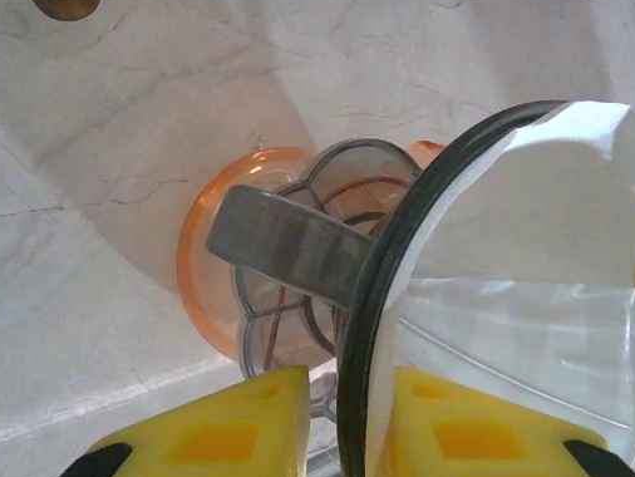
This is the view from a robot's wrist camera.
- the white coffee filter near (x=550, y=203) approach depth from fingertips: 3.5 centimetres
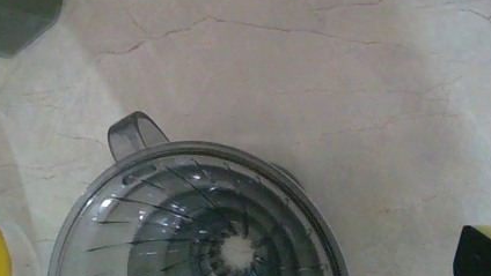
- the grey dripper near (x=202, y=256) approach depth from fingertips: 9.1 centimetres
